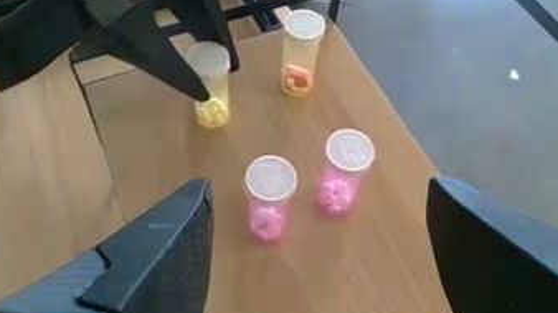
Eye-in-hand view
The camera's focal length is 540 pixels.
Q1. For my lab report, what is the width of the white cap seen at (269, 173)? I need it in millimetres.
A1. 26 millimetres wide.

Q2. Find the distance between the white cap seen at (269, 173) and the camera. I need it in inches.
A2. It's about 10.8 inches away.

